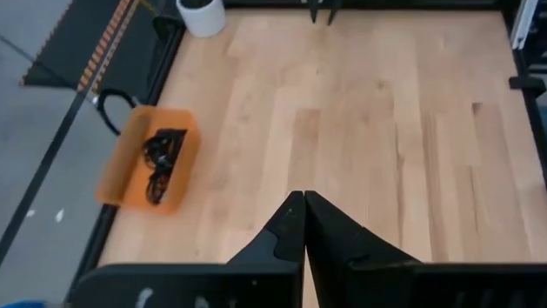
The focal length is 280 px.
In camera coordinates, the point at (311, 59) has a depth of 62.6 centimeters.
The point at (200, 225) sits 49.5 centimeters from the camera.
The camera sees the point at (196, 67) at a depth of 65.1 centimeters.
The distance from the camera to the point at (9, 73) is 201.0 centimeters.
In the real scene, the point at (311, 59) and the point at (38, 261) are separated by 160.3 centimeters, point to point.
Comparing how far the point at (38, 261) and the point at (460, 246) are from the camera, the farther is the point at (38, 261).
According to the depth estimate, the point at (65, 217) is 144.0 centimeters from the camera.
